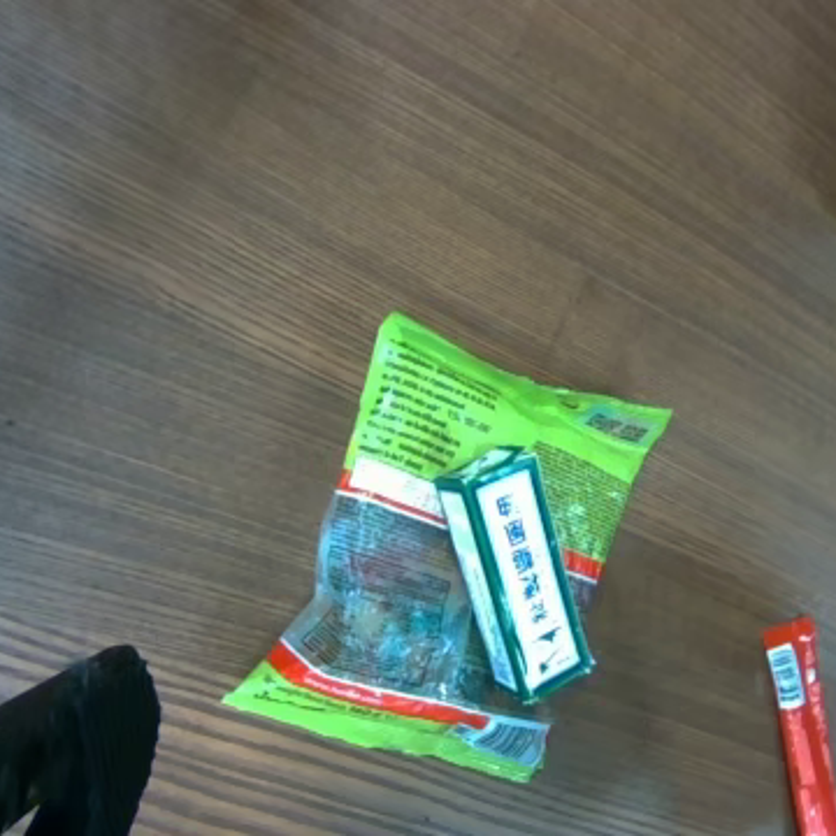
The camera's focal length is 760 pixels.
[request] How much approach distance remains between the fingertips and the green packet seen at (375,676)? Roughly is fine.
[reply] 14 cm
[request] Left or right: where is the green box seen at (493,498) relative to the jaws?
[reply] Left
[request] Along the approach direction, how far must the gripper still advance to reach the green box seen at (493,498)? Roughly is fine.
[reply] 17 cm
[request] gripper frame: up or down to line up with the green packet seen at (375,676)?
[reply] Down
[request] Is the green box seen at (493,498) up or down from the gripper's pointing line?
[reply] Down
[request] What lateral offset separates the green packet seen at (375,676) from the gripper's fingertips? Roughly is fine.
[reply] 6 cm to the left
